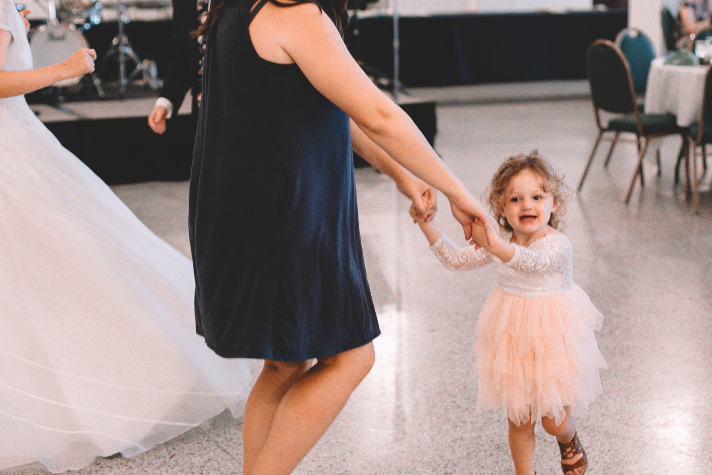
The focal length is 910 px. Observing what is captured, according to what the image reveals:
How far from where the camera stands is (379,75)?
28.7 ft

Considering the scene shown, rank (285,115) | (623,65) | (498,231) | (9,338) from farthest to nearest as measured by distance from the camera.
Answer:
(623,65) → (9,338) → (498,231) → (285,115)

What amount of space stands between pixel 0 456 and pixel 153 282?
62 cm

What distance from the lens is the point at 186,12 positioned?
358 centimetres

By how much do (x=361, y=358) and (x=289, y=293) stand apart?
0.23 metres

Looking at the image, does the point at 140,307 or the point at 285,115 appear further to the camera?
the point at 140,307

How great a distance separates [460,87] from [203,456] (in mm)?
9982

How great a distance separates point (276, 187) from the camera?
166 centimetres

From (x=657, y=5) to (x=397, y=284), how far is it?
6411mm

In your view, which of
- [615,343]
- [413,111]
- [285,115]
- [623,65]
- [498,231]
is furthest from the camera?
[413,111]

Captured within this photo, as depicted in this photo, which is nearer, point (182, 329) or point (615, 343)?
point (182, 329)

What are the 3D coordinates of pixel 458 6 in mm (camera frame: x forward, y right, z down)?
(14178, 1594, -3587)

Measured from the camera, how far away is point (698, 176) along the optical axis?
247 inches

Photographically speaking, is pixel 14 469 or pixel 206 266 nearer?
pixel 206 266

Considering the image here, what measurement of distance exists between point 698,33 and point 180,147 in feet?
12.8

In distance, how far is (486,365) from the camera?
2.06 meters

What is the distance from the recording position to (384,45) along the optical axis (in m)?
10.6

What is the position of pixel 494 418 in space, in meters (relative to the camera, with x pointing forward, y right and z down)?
(2.66, 0.41, 0.53)

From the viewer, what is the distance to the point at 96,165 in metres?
6.29

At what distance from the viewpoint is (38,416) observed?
2.34 meters

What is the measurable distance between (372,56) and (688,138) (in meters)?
5.33

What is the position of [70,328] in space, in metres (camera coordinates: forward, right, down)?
(2.41, -0.77, 0.24)

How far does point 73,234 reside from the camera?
2473 mm
